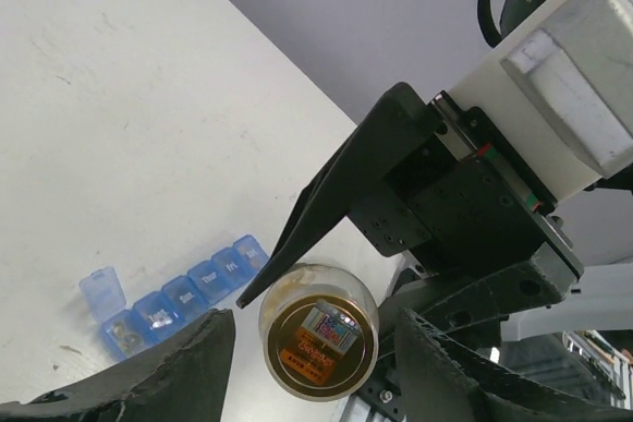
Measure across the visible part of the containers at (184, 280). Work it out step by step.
Physical size ≈ 16.6 cm
Endpoints: (97, 321), (259, 245)
Size in pixels = sqrt((259 - 97)^2 + (321 - 245)^2) = 179 px
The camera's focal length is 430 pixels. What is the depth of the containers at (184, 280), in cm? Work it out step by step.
Distance = focal length * physical size / size in pixels = 430 * 16.6 / 179 = 39.9 cm
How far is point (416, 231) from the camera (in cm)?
20.4
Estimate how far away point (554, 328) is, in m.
0.39
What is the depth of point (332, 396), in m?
0.15
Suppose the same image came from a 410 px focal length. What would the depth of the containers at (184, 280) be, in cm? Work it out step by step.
Distance = focal length * physical size / size in pixels = 410 * 16.6 / 179 = 38.0 cm
